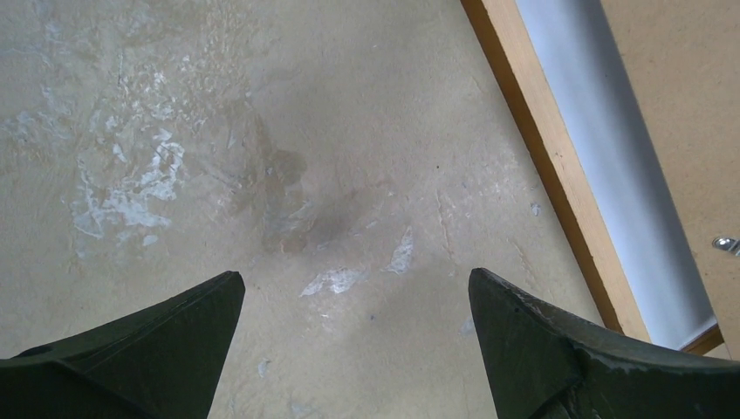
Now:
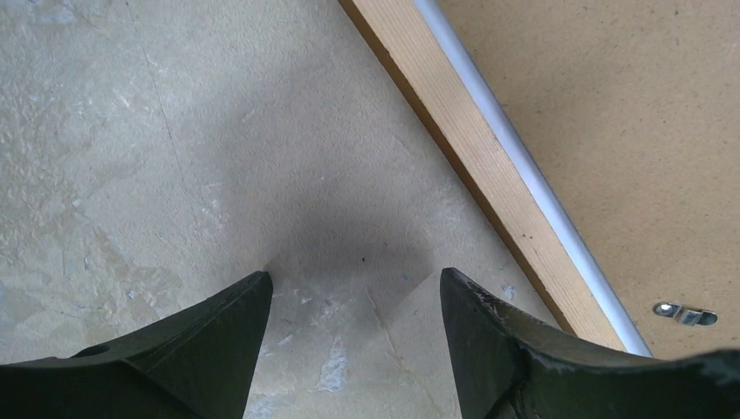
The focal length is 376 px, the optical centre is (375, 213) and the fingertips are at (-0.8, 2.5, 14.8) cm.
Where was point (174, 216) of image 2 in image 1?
[312, 114]
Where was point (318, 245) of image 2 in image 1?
[408, 151]
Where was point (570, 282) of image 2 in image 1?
[584, 197]
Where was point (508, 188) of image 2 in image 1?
[551, 122]
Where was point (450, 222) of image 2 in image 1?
[501, 147]
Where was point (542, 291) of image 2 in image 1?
[562, 207]
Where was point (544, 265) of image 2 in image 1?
[567, 179]
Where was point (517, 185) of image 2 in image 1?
[557, 119]
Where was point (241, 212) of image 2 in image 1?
[359, 117]
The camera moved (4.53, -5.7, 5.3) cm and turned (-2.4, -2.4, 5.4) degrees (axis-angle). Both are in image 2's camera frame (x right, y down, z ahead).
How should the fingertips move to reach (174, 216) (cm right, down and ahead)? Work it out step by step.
In image 1: (312, 114)
Lens distortion: small
Without the rotation = (312, 114) rotated by (2.4, 2.4, -5.4) degrees = (318, 103)
Disparity in x = 318 − 174 = 144 px
Pixels from centre = 318 − 375 = -57 px
Depth = (focal length × move right − pixels from centre × move ahead) / disparity = (376 × 4.53 − (-57) × 5.3) / 144 = (1703.28 − (-302.1)) / 144 = 2005.38 / 144 = 13.9 cm
Right of the camera = (x − centre x) × depth / focal length = (174 − 375) × 13.9 / 376 = -7.4 cm
Down from the camera = (y − centre y) × depth / focal length = (216 − 213) × 13.9 / 376 = 0.1 cm
From the fingertips = (right, down, depth) − fingertips = (-7.4, 0.1, 13.9) − (-0.8, 2.5, 14.8) = (-6.6, -2.4, -0.9) cm
Between the fingers? no
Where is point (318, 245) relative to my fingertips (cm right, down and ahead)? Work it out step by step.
In image 1: (408, 151)
Lens distortion: small
Without the rotation = (408, 151) rotated by (2.4, 2.4, -5.4) degrees = (417, 131)
Disparity in y = 131 − 245 = -114 px
Pixels from centre = 131 − 213 = -82 px
Depth = (focal length × move down − pixels from centre × move ahead) / disparity = (376 × (-5.7) − (-82) × 5.3) / (-114) = (-2143.2 − (-434.6)) / (-114) = -1708.6 / (-114) = 15.0 cm
Right of the camera = (x − centre x) × depth / focal length = (318 − 375) × 15.0 / 376 = -2.3 cm
Down from the camera = (y − centre y) × depth / focal length = (245 − 213) × 15.0 / 376 = 1.3 cm
From the fingertips = (right, down, depth) − fingertips = (-2.3, 1.3, 15.0) − (-0.8, 2.5, 14.8) = (-1.5, -1.2, 0.2) cm
Between the fingers? maybe
